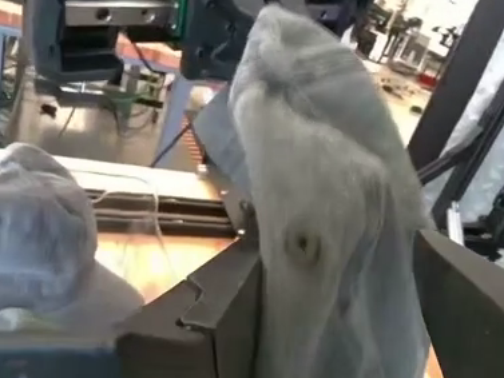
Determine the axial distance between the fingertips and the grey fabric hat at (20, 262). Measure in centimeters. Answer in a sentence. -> The axial distance from the jaws to the grey fabric hat at (20, 262) is 16.6 centimeters.
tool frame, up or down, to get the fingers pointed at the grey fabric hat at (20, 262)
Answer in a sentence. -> In the end effector's frame, the vertical direction toward the grey fabric hat at (20, 262) is down.
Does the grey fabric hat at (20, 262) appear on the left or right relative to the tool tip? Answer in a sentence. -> Measured against the claw, the grey fabric hat at (20, 262) lies left.
